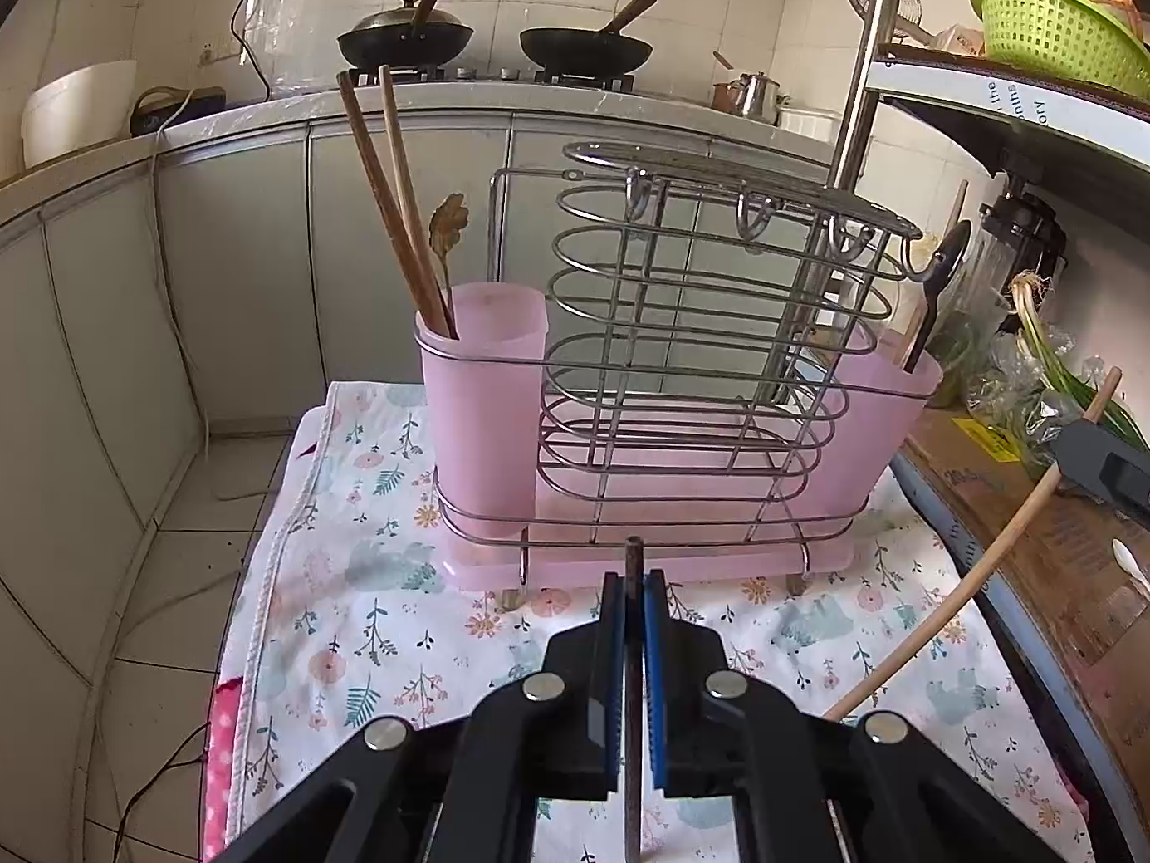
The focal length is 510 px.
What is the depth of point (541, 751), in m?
0.071
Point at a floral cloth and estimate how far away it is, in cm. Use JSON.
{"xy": [354, 626], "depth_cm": 25.6}
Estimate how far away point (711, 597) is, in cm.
31.5
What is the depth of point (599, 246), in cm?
98.8
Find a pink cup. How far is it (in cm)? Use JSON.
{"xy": [483, 409], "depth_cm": 21.6}
